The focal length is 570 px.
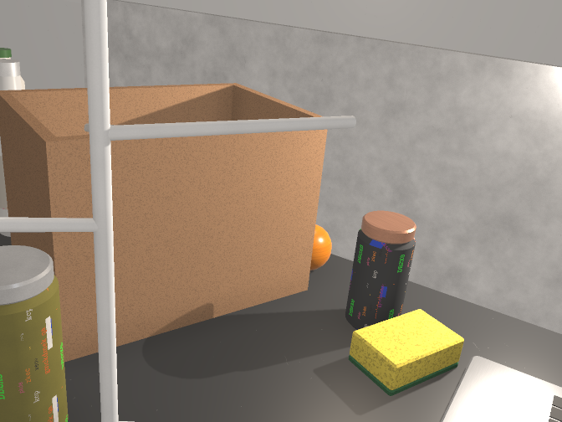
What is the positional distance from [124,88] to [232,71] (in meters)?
0.546

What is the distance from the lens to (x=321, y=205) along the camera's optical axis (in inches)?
46.24

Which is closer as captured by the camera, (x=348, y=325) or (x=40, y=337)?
(x=40, y=337)

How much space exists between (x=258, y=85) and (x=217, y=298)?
0.649m

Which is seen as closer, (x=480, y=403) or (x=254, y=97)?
(x=480, y=403)

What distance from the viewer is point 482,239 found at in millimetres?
1013

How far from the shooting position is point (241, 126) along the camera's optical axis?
0.351 m

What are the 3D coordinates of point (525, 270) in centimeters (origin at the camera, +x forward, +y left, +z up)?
(98.8, -42.9, -10.5)

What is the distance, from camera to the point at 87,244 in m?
0.516

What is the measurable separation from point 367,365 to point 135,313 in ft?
0.786

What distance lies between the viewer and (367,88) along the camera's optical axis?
1.047 metres

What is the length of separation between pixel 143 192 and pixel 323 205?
0.678 metres

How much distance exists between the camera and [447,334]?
585mm

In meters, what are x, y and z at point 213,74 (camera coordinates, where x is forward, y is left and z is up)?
(1.225, 0.146, 0.296)

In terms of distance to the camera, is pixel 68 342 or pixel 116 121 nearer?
pixel 68 342

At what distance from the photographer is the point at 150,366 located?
55.3 cm

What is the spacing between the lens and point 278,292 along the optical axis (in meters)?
0.685
